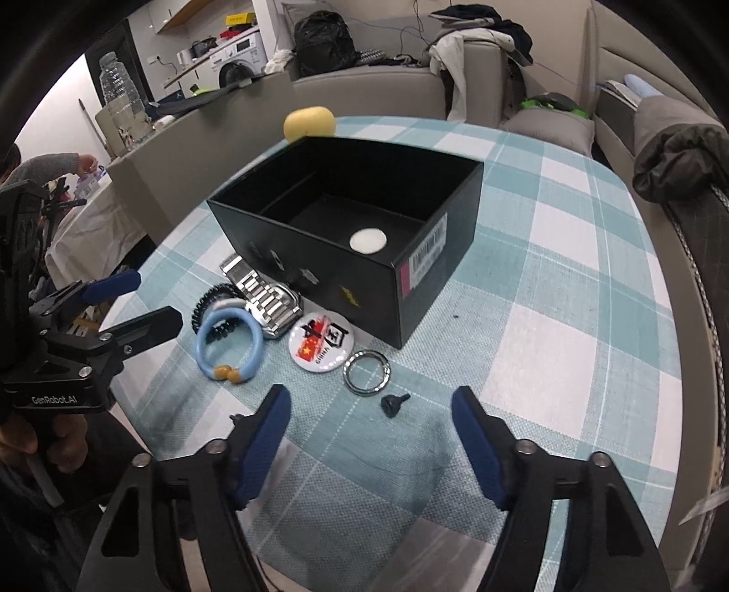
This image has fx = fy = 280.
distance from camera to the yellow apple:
30.5 centimetres
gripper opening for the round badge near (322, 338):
4.2 centimetres
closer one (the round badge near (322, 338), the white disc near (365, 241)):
The round badge
